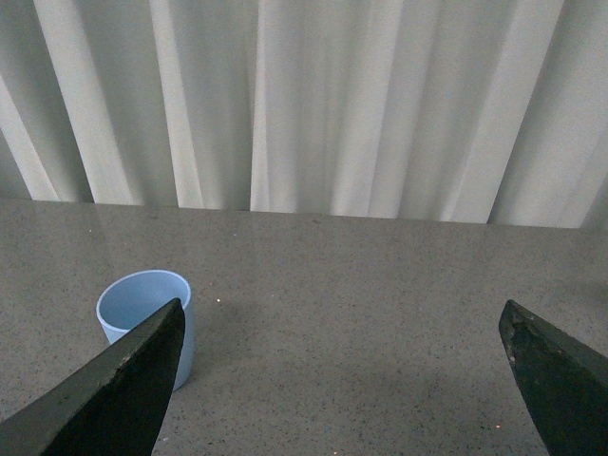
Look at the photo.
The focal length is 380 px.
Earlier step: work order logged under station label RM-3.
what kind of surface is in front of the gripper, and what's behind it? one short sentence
It's a flat, speckled grey-brown surface with a pale pleated curtain behind it.
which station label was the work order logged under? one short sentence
The work order was logged under station label RM-3.
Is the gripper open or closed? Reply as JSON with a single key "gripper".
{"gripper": "open"}
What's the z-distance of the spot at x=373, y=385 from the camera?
387 mm
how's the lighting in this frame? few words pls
Even, fairly soft lighting
